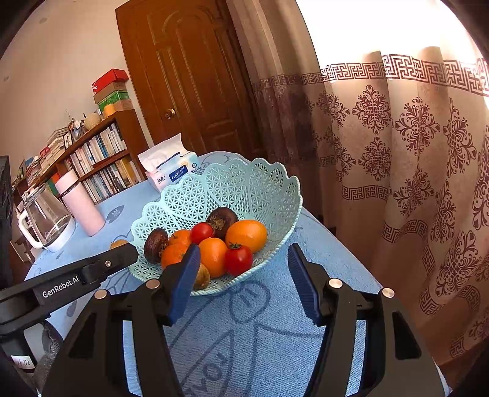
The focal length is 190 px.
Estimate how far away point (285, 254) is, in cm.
18.9
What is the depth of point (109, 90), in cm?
84.4
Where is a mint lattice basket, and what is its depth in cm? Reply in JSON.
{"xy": [259, 191], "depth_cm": 26.0}
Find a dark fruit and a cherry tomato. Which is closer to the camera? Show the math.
Dark fruit: at (156, 242), depth ≈ 18.1 cm
Cherry tomato: at (238, 258), depth ≈ 15.7 cm
Compare the depths: 15.7 < 18.1
Closer: cherry tomato
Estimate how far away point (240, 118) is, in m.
1.187
